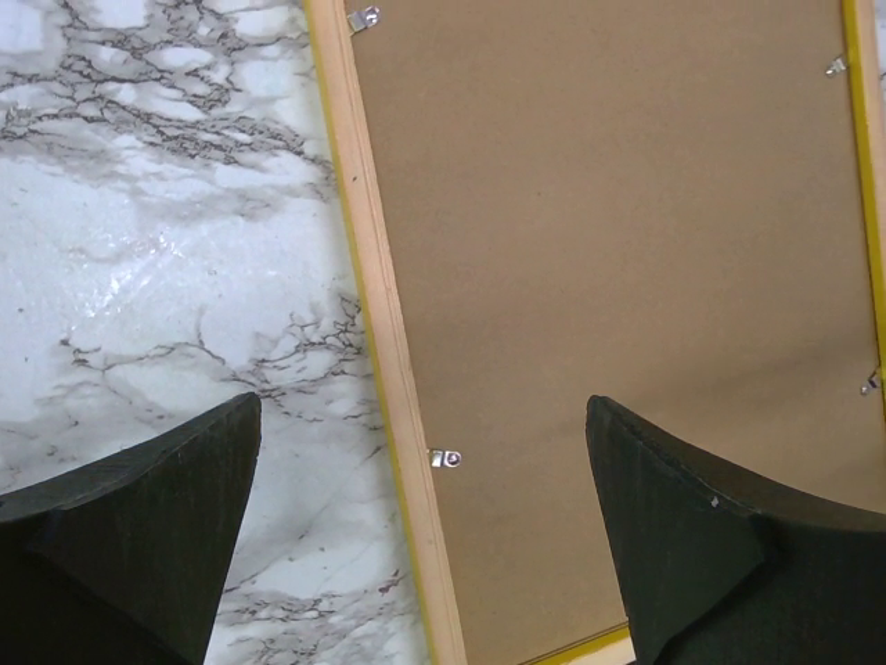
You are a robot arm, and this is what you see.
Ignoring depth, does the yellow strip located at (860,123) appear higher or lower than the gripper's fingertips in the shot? higher
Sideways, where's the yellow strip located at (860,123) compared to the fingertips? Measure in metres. 0.264 to the right
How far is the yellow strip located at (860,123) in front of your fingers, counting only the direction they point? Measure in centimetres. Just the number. 23.6
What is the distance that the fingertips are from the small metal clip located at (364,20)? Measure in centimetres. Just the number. 19.7
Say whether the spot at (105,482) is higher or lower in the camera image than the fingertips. lower
